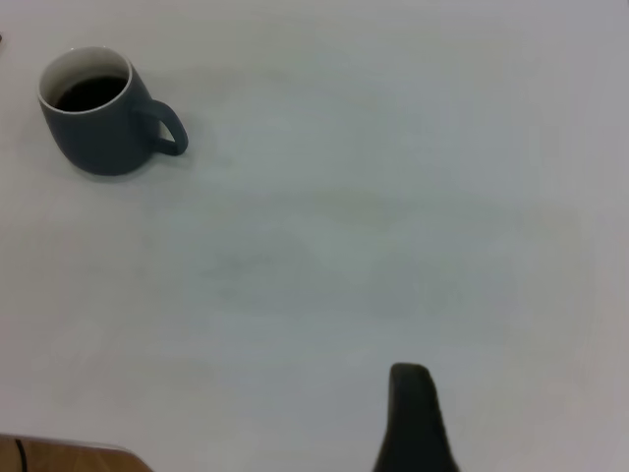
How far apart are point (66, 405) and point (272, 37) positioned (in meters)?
0.43

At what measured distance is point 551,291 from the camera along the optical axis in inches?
20.38

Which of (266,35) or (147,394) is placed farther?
(266,35)

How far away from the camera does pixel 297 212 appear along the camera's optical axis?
0.56 metres

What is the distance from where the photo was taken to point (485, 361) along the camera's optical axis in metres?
0.49

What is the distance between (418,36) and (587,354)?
0.38 metres

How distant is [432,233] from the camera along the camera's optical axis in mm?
545

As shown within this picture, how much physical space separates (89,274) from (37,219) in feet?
0.26

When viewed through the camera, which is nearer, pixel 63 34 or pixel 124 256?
pixel 124 256

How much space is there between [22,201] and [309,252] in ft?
0.89

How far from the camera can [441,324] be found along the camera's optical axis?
0.50m

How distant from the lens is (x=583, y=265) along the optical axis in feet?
1.74

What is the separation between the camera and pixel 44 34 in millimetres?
668

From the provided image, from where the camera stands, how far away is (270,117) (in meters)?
0.61

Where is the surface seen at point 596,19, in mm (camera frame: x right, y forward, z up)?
(328, 689, 254)

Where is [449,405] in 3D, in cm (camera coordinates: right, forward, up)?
(10.9, 46.8, -12.8)

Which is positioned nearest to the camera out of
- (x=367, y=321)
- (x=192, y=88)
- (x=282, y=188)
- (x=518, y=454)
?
(x=518, y=454)

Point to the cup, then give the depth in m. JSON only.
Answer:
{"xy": [98, 123], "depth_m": 0.511}
